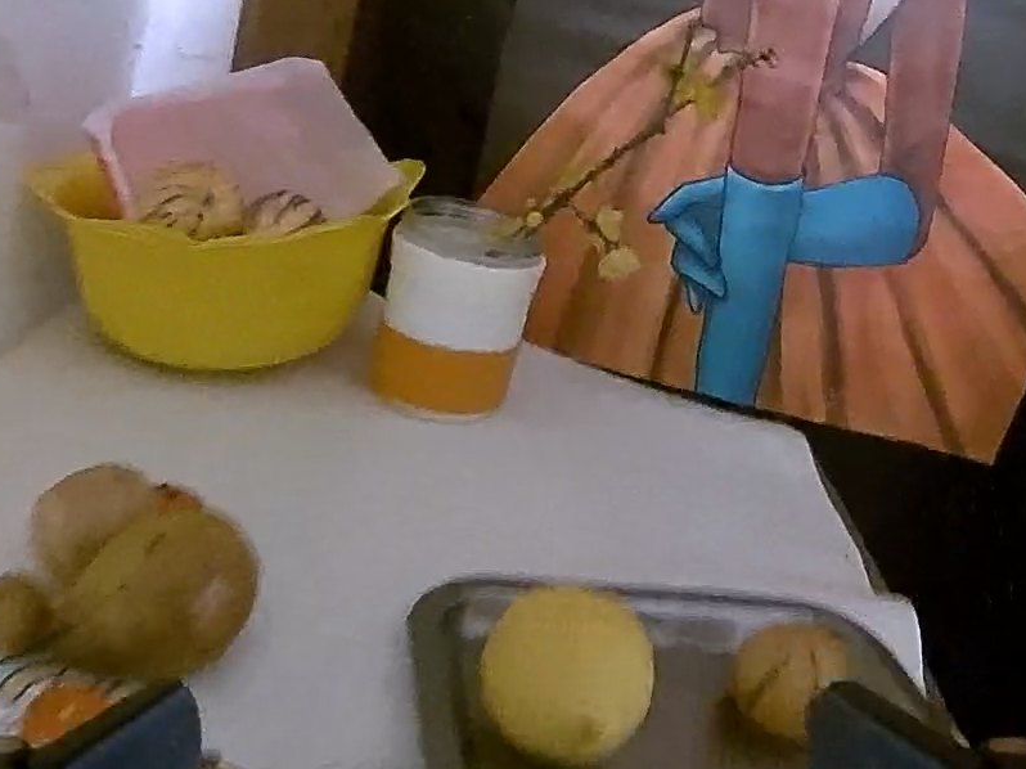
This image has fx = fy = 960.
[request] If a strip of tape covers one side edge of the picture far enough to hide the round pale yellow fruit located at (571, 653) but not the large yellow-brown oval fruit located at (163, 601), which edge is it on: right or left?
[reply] right
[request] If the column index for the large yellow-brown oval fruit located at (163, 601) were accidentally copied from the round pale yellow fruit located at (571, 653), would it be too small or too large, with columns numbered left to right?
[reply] too large
